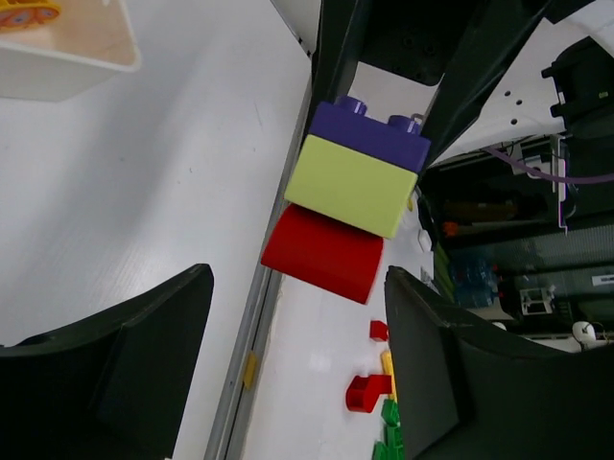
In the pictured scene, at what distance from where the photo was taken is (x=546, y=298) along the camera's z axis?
419.1cm

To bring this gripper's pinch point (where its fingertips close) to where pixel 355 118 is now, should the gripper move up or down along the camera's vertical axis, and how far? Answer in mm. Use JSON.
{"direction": "up", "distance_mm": 51}

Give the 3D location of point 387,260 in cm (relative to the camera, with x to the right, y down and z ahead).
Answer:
(16.9, 5.6, 79.7)

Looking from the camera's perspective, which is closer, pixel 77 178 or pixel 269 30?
pixel 77 178

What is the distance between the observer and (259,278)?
1.524ft

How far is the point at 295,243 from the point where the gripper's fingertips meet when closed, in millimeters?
37

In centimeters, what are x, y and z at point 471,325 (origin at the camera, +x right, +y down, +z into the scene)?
(3.8, 2.1, 8.7)

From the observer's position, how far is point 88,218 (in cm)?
30.7

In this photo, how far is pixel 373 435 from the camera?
620mm

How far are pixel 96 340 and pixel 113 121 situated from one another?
32.2 cm

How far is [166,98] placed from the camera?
0.396m

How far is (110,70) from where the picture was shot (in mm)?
251

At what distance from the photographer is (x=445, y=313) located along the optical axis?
9.4 centimetres

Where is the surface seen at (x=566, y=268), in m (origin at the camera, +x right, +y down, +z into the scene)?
(2.764, 0.377, 3.973)

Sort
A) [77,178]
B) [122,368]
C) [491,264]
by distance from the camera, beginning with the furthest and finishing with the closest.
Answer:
[491,264], [77,178], [122,368]

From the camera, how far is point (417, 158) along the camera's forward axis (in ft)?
0.368

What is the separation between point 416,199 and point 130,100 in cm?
83.3

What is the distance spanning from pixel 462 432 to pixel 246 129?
472 millimetres

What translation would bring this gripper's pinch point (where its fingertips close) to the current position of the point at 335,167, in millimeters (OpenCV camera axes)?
(15, -36, -36)

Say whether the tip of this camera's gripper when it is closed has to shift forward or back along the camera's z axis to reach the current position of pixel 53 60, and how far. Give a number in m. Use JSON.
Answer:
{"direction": "forward", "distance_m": 0.074}

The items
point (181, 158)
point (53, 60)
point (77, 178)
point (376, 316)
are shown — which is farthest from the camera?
point (376, 316)

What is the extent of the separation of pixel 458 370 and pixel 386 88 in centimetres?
80.7

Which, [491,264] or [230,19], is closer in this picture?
[230,19]

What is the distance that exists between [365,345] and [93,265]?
18.66 inches

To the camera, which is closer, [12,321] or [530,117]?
[12,321]

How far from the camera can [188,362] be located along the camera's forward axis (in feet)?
0.413

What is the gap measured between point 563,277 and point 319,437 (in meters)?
4.472
